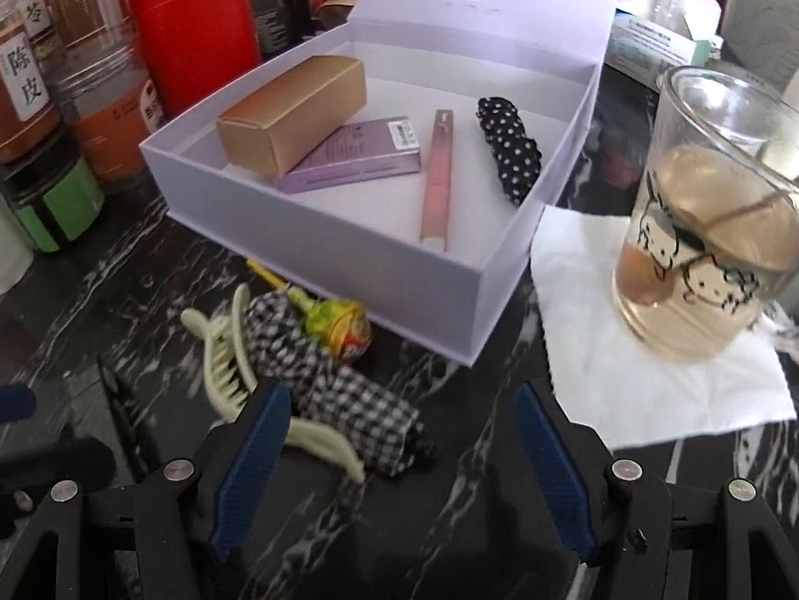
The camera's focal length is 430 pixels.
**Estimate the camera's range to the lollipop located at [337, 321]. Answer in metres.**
0.165

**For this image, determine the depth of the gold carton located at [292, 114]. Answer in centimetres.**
22.6

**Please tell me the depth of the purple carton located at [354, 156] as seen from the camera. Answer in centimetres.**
24.8

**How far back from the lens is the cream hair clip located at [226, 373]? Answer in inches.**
6.3

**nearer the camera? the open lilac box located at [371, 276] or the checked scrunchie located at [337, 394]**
checked scrunchie

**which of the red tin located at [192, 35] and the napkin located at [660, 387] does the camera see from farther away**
red tin

